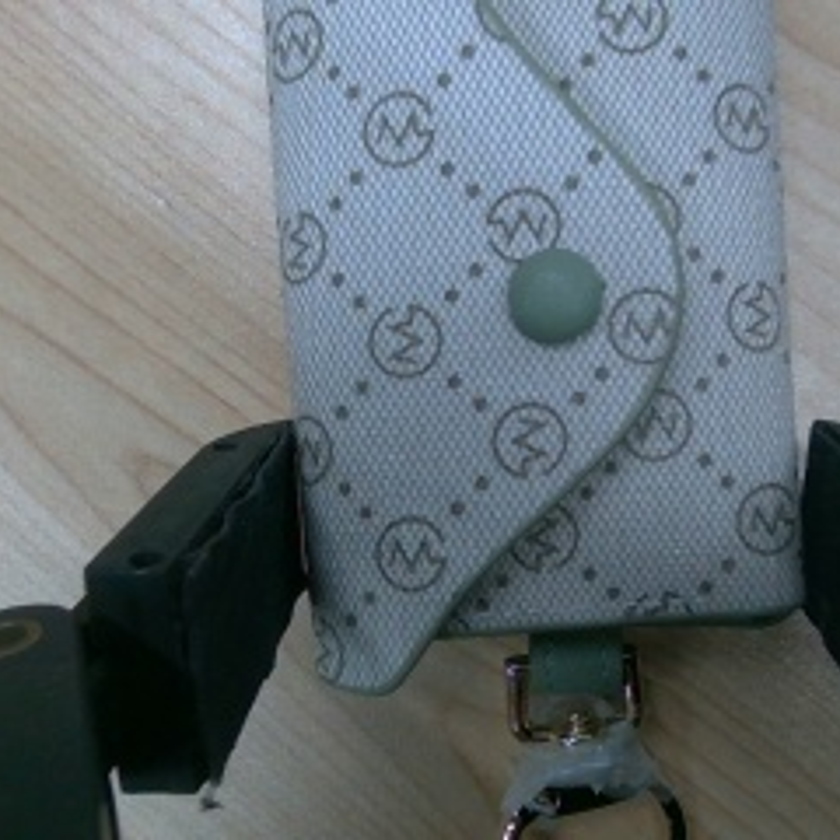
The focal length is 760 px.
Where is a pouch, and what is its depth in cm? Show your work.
Location: (530, 316)
Endpoints: (291, 348), (787, 321)
Span in the image = √((787 − 291)² + (348 − 321)²) = 497 px
Real span ≈ 5.3 cm
Depth = focal length × real span ÷ span in the image = 760 × 5.3 ÷ 497 = 8.1 cm
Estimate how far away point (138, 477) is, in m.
0.114
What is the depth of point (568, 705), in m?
0.102
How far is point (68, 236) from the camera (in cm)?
11.3
